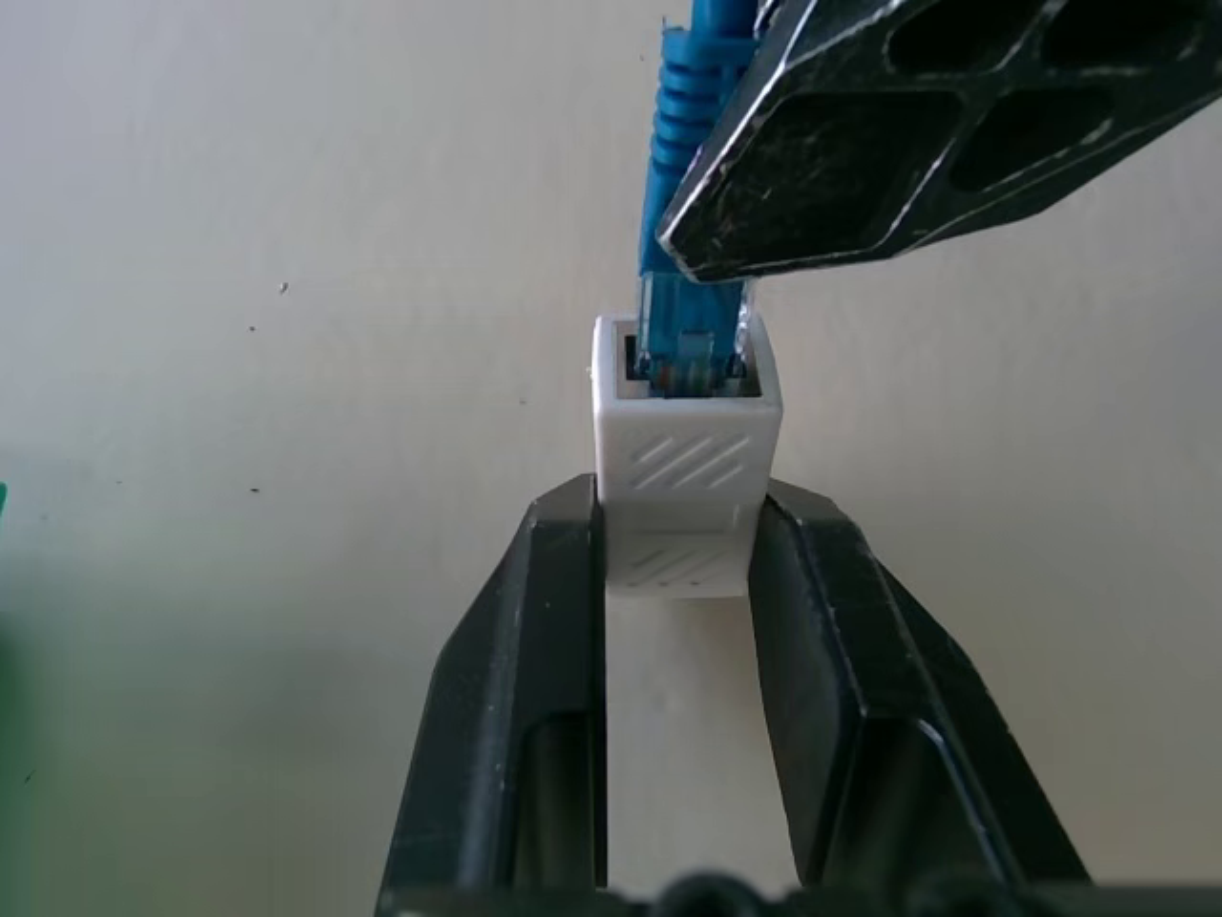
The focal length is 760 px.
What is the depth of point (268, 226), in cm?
14.7
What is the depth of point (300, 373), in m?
0.135
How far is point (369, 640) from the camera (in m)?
0.116
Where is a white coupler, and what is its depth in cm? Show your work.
Location: (684, 449)
Endpoints: (597, 459), (773, 456)
Span in the image = sqrt((773 - 597)**2 + (459 - 456)**2) = 176 px
Physical span ~ 2.0 cm
Distance from the camera = focal length * physical span / span in the image = 760 * 2.0 / 176 = 8.6 cm
